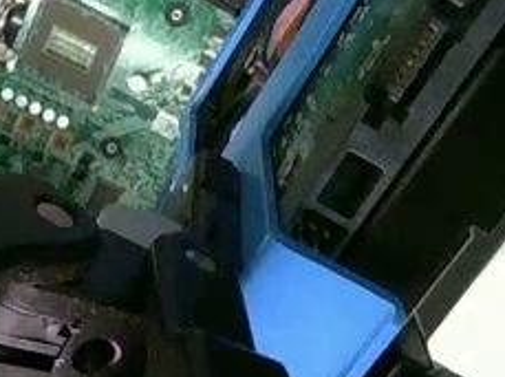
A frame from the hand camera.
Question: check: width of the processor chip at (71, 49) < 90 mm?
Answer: Yes

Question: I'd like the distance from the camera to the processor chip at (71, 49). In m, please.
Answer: 0.418

